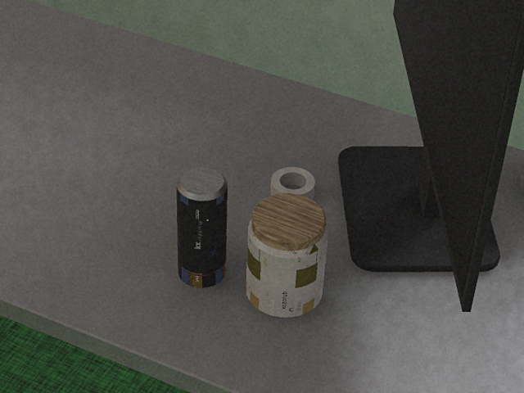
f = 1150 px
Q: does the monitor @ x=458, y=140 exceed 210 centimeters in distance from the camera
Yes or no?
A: no
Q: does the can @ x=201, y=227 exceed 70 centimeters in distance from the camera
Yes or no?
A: yes
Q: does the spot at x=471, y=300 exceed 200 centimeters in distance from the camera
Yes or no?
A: no
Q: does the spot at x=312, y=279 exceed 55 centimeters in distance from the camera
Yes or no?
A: yes
